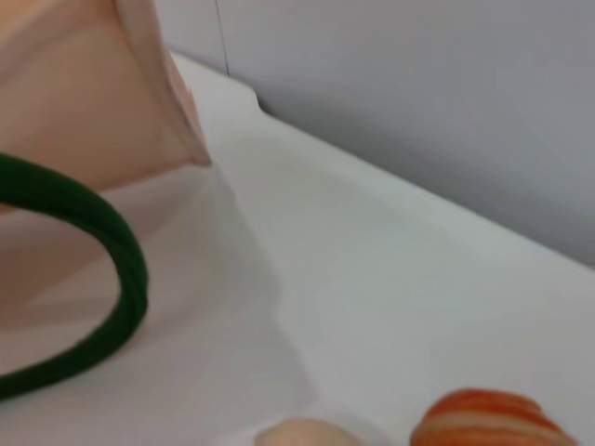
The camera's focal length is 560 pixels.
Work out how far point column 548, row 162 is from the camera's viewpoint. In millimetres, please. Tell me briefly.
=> About 413 mm.
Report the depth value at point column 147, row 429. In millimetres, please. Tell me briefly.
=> That's 317 mm.
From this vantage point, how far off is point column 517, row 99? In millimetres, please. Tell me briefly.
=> Its depth is about 405 mm.
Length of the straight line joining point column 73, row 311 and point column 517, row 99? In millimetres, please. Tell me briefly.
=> Straight line: 345 mm.
